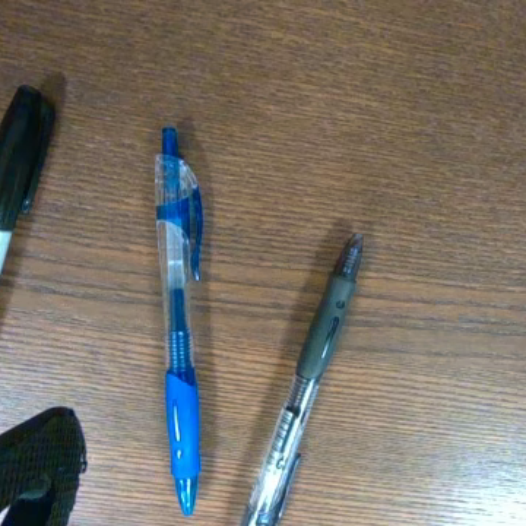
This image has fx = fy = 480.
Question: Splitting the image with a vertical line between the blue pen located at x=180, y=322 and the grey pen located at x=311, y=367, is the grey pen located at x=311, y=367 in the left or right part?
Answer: right

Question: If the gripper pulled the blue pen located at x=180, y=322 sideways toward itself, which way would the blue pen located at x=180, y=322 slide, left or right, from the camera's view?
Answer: right

